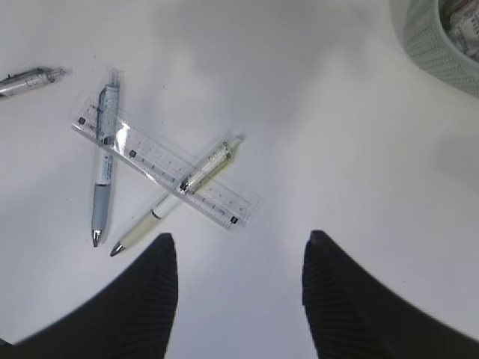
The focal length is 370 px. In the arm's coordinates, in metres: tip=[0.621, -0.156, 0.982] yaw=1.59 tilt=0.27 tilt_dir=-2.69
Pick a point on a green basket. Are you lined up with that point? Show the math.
Green basket: pixel (429, 48)
Where the gripper would land: (259, 156)
Offset right in the image ≈ 0.105 m
Offset up in the image ≈ 0.077 m
Image right, in the arm's axes = (cos(yaw), sin(yaw)) = (cos(1.59), sin(1.59)) = (-0.019, 1.000)
Image up, in the arm's axes = (-sin(yaw), cos(yaw)) = (-1.000, -0.019)
Move = offset right · image right + offset up · image up = 0.105 · (-0.019, 1.000) + 0.077 · (-1.000, -0.019) = (-0.079, 0.104) m
New position = tip + move = (0.621, -0.156) + (-0.079, 0.104) = (0.542, -0.052) m
Length of the move = √((-0.079)² + 0.104²) = 0.131 m
Lined up (within 0.02 m)? 0.131 ≥ 0.02, so no
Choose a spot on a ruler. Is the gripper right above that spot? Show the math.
Ruler: pixel (162, 162)
Where the gripper would land: (259, 156)
Offset right in the image ≈ -0.083 m
Offset up in the image ≈ -0.005 m
Image right, in the arm's axes = (cos(yaw), sin(yaw)) = (cos(1.59), sin(1.59)) = (-0.019, 1.000)
Image up, in the arm's axes = (-sin(yaw), cos(yaw)) = (-1.000, -0.019)
Move = offset right · image right + offset up · image up = -0.083 · (-0.019, 1.000) + (-0.005) · (-1.000, -0.019) = (0.007, -0.083) m
New position = tip + move = (0.621, -0.156) + (0.007, -0.083) = (0.628, -0.239) m
Length of the move = √(0.007² + (-0.083)²) = 0.083 m
Lined up (within 0.02 m)? 0.083 ≥ 0.02, so no
